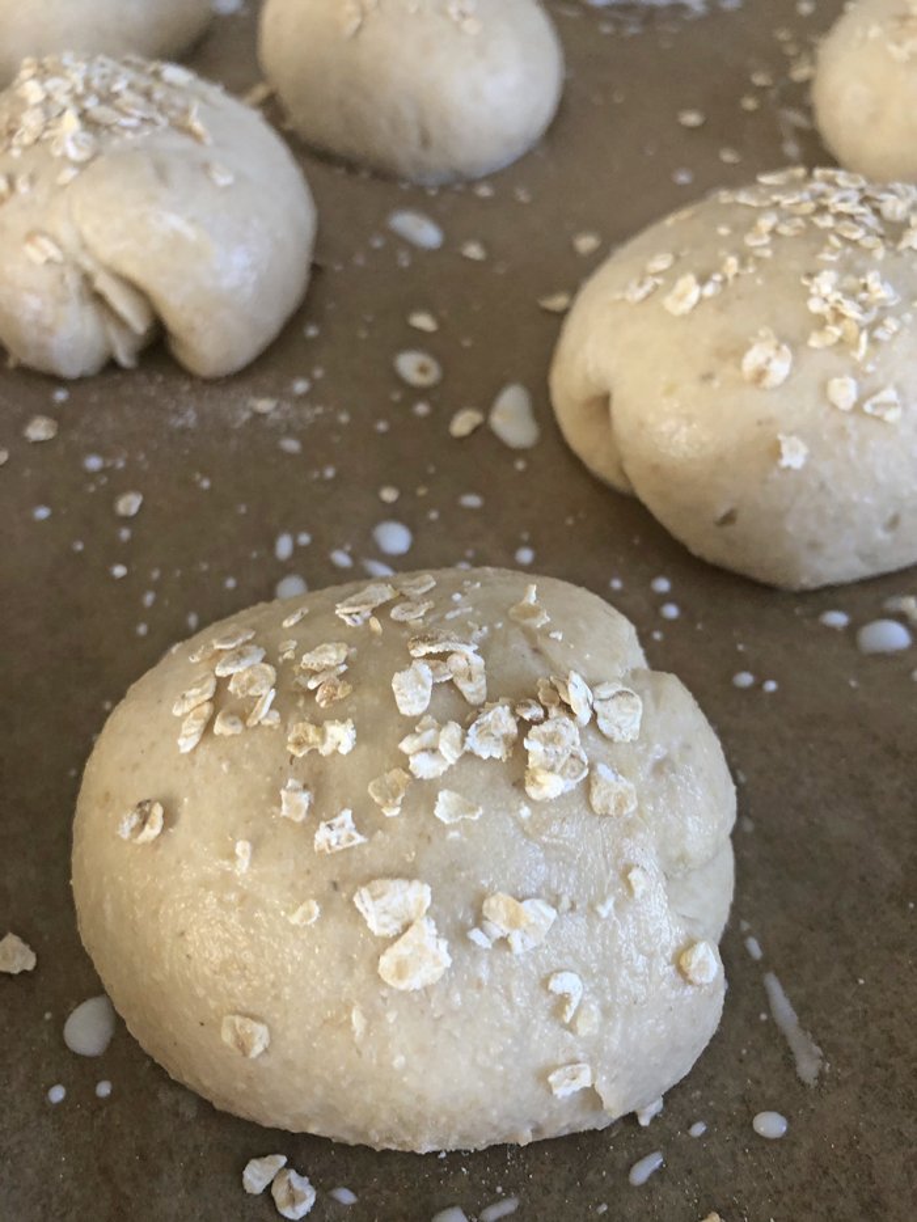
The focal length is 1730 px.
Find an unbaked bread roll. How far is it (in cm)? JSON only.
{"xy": [414, 863], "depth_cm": 21.5}
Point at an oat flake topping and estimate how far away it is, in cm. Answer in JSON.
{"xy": [392, 905], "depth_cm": 21.3}
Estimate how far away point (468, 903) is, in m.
0.215
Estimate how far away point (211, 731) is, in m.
0.230
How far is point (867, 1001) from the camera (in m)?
0.256
